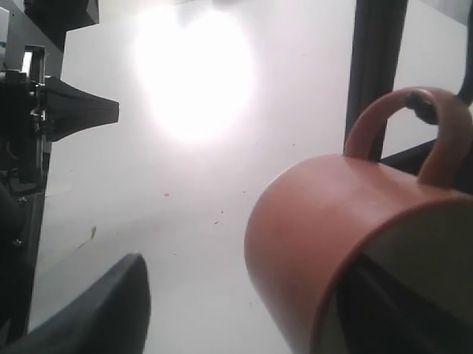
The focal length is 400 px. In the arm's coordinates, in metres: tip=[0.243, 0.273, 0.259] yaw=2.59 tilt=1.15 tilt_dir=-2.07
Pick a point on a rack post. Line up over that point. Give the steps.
Rack post: at (376, 72)
Going straight down, the gripper lands: below the picture
Offset right in the picture: about 0.068 m
Offset up in the picture: about 0.104 m
Picture right, in the arm's axes = (cos(yaw), sin(yaw)) = (cos(2.59), sin(2.59)) = (-0.852, 0.524)
Picture up, in the arm's axes = (-sin(yaw), cos(yaw)) = (-0.524, -0.852)
Move = offset right * picture right + offset up * picture up = 0.068 * (-0.852, 0.524) + 0.104 * (-0.524, -0.852) = (-0.112, -0.053) m
Goal = tip + move = (0.243, 0.273) + (-0.112, -0.053) = (0.131, 0.220) m
Distance to move = sqrt((-0.112)^2 + (-0.053)^2) = 0.124 m
Lined up to begin with (within 0.02 m)? 0.124 >= 0.02, so no
